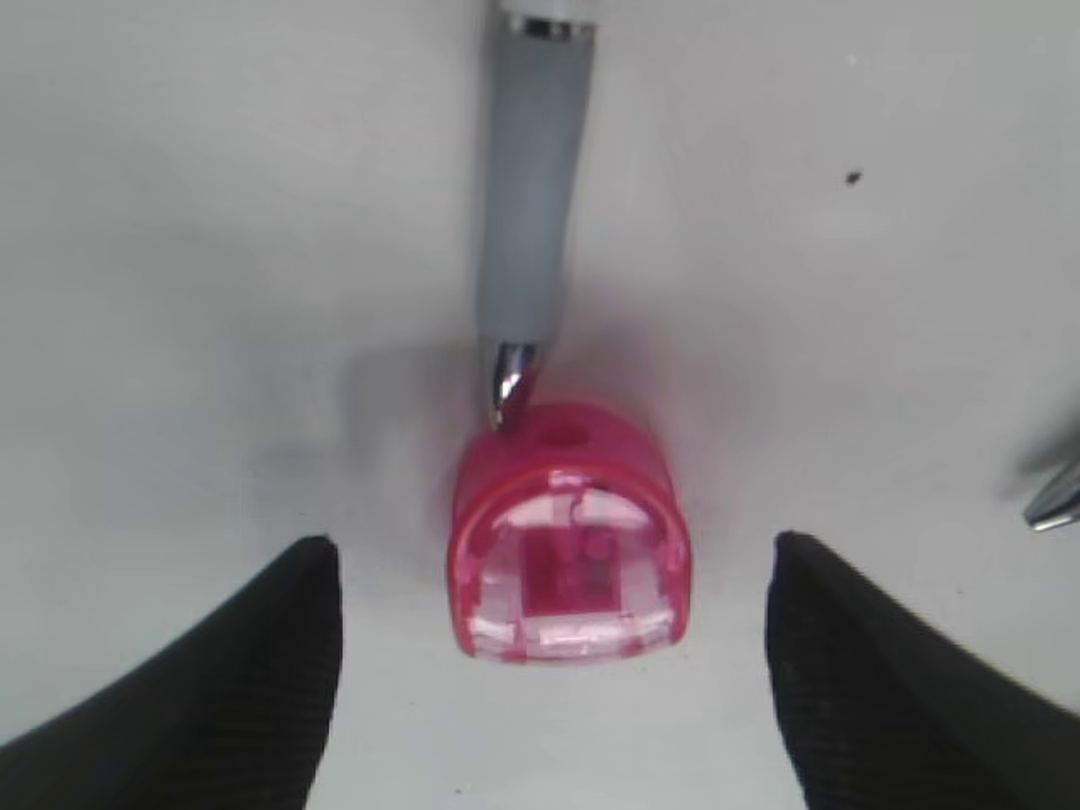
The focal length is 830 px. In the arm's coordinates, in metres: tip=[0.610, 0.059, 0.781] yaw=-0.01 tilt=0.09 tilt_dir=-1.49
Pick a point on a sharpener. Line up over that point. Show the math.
Sharpener: pixel (569, 547)
Going straight down, the gripper lands at: (556, 595)
Offset right in the image: about 0.002 m
Offset up in the image: about 0.009 m
Image right, in the arm's axes = (cos(yaw), sin(yaw)) = (cos(-0.01), sin(-0.01)) = (1.000, -0.010)
Image up, in the arm's axes = (-sin(yaw), cos(yaw)) = (0.010, 1.000)
Move = offset right * image right + offset up * image up = 0.002 * (1.000, -0.010) + 0.009 * (0.010, 1.000) = (0.002, 0.009) m
Target = tip + move = (0.610, 0.059) + (0.002, 0.009) = (0.612, 0.068) m
Distance to move = sqrt(0.002^2 + 0.009^2) = 0.009 m
Lined up before moving (within 0.02 m)? 0.009 < 0.02, so yes
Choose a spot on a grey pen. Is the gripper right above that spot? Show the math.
Grey pen: pixel (532, 203)
Going straight down, the gripper lands at: (556, 595)
Offset right in the image: about -0.004 m
Offset up in the image: about 0.056 m
Image right, in the arm's axes = (cos(yaw), sin(yaw)) = (cos(-0.01), sin(-0.01)) = (1.000, -0.010)
Image up, in the arm's axes = (-sin(yaw), cos(yaw)) = (0.010, 1.000)
Move = offset right * image right + offset up * image up = -0.004 * (1.000, -0.010) + 0.056 * (0.010, 1.000) = (-0.003, 0.056) m
Target = tip + move = (0.610, 0.059) + (-0.003, 0.056) = (0.607, 0.115) m
Distance to move = sqrt((-0.003)^2 + 0.056^2) = 0.056 m
Lined up (within 0.02 m)? 0.056 >= 0.02, so no
